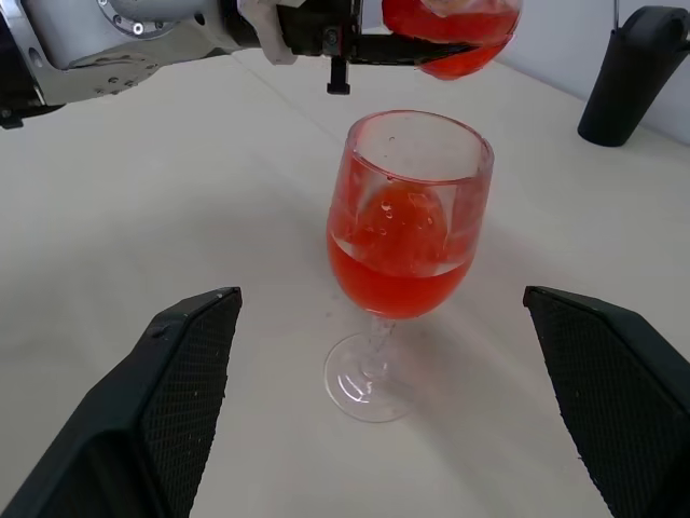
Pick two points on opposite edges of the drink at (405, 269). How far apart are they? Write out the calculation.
Real size: about 5.9 cm
Edge pixels: (328, 252), (460, 281)
Size in pixels = sqrt((460 - 328)^2 + (281 - 252)^2) = 135 px
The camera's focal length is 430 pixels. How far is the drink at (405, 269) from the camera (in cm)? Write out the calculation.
Distance from the camera = focal length * real size / size in pixels = 430 * 5.9 / 135 = 18.8 cm
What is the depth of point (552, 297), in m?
0.093
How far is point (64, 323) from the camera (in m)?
0.298
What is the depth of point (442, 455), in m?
0.246
